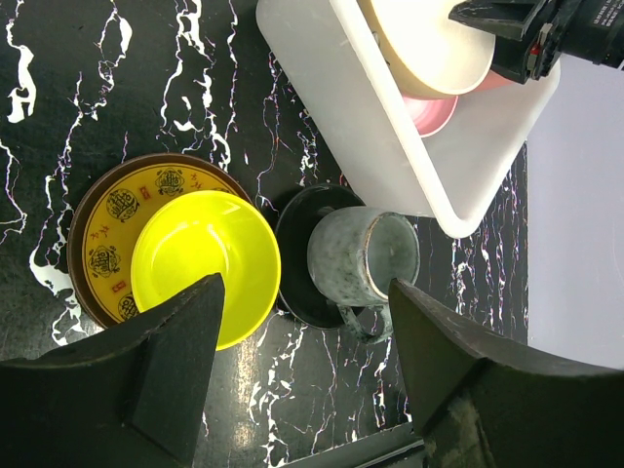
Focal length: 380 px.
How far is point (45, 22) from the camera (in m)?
0.256
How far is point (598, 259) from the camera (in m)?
0.700
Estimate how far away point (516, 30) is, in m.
0.342
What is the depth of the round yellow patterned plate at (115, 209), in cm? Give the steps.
Actual size ≈ 13.1 cm
Edge pixels: (75, 288), (203, 161)
Apparent size = sqrt((203 - 75)^2 + (288 - 161)^2) = 180 px
Depth = focal length * actual size / apparent size = 380 * 13.1 / 180 = 27.7 cm
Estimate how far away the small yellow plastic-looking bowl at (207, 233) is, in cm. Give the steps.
Actual size ≈ 11.0 cm
Edge pixels: (143, 231), (275, 297)
Apparent size = sqrt((275 - 143)^2 + (297 - 231)^2) = 148 px
Depth = focal length * actual size / apparent size = 380 * 11.0 / 148 = 28.2 cm
